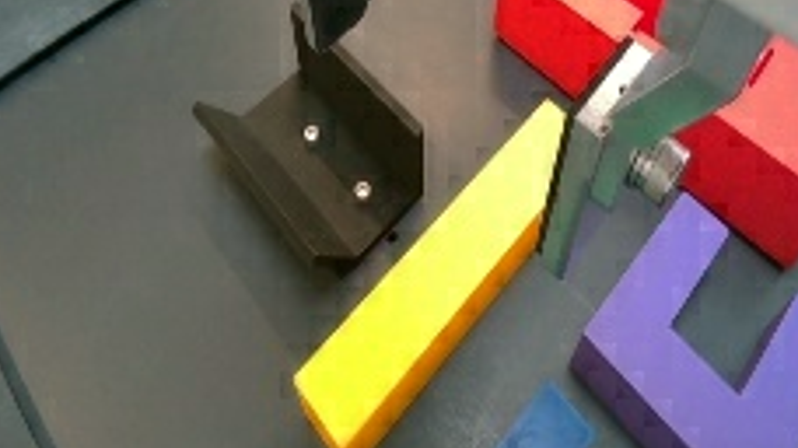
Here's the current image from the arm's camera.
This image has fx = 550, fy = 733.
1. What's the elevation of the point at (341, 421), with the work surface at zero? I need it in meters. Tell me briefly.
The point at (341, 421) is 0.037 metres above the work surface.
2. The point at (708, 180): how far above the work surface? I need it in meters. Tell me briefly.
The point at (708, 180) is 0.019 metres above the work surface.
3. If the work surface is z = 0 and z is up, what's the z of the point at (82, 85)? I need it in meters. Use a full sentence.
Measured up from the work surface, the point at (82, 85) is at 0.000 metres.
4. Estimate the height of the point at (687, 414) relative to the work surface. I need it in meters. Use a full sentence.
Relative to the work surface, the height of the point at (687, 414) is 0.030 metres.
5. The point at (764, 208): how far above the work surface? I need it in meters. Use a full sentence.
Relative to the work surface, the height of the point at (764, 208) is 0.028 metres.
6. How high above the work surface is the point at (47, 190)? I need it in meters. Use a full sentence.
Relative to the work surface, the height of the point at (47, 190) is 0.000 metres.
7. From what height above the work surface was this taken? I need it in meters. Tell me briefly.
The camera is 0.285 metres above the work surface.
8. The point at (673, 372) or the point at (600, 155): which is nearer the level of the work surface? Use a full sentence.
Of the point at (673, 372) and the point at (600, 155), the point at (673, 372) is lower.
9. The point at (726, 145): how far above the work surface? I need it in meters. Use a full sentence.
Relative to the work surface, the height of the point at (726, 145) is 0.043 metres.
